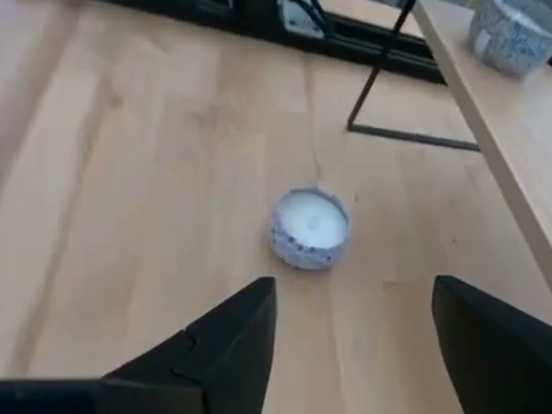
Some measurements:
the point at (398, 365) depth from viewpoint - 11.7 inches.
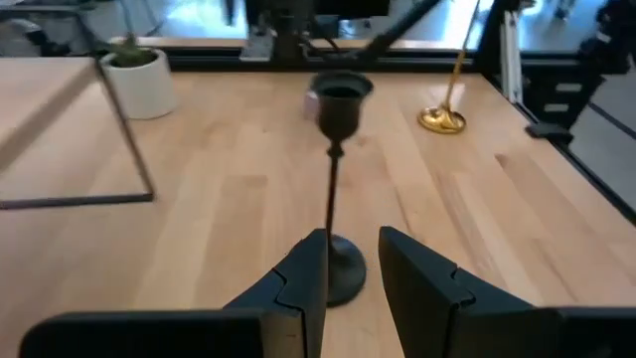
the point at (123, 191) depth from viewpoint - 13.4 inches.
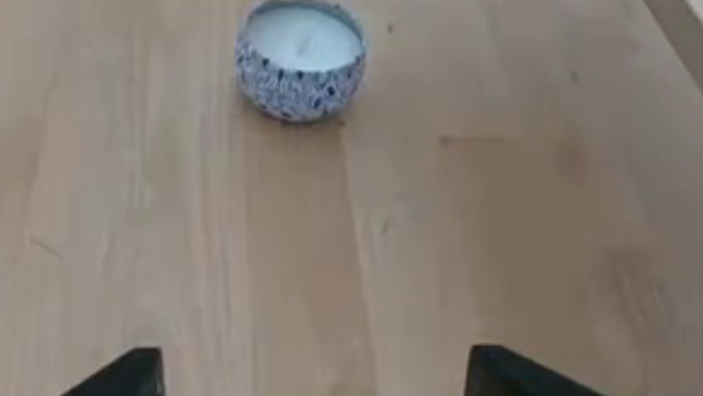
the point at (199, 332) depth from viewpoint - 11.6 inches.
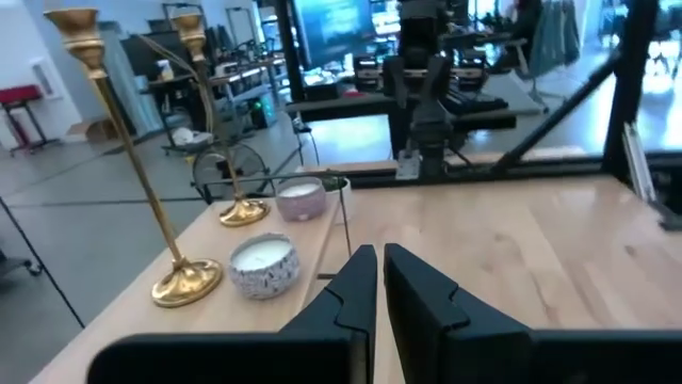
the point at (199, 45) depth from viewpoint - 14.7 inches.
